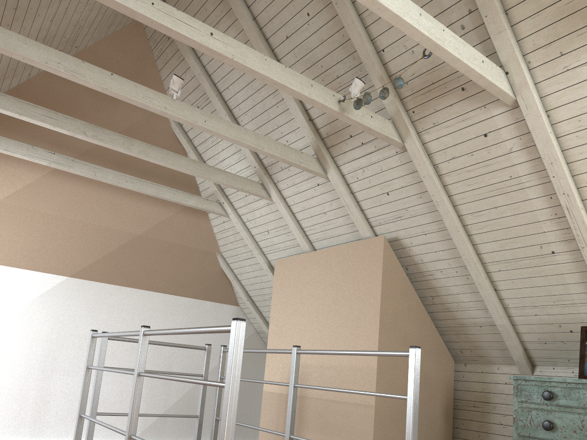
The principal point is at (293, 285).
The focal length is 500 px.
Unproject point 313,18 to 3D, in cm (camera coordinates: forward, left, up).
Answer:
(251, -10, 133)

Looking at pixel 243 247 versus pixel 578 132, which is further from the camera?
pixel 243 247

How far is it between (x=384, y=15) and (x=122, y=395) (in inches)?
139

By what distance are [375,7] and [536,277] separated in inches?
63.7

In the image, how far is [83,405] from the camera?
2658mm

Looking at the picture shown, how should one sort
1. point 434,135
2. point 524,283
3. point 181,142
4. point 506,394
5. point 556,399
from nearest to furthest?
point 556,399 < point 434,135 < point 524,283 < point 506,394 < point 181,142

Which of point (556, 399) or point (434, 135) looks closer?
point (556, 399)

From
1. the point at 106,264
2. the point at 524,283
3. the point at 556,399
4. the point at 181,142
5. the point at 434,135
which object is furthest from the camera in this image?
the point at 106,264

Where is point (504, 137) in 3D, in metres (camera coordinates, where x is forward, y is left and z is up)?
(2.26, -0.94, 0.66)

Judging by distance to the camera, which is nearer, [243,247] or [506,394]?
[506,394]

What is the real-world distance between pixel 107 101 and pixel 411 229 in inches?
88.9

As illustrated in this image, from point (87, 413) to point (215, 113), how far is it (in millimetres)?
2524

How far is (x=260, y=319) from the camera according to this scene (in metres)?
4.74

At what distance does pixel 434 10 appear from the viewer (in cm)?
212

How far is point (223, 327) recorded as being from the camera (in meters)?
1.55

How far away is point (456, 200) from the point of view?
8.60 feet

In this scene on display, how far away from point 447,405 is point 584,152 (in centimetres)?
175

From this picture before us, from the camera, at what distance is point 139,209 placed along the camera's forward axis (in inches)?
157

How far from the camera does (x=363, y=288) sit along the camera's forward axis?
307 cm

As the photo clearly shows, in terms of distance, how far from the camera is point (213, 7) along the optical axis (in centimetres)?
287

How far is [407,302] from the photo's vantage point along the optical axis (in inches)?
121

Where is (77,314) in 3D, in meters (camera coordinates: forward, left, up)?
(4.04, 1.73, -0.23)

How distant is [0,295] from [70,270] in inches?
20.5
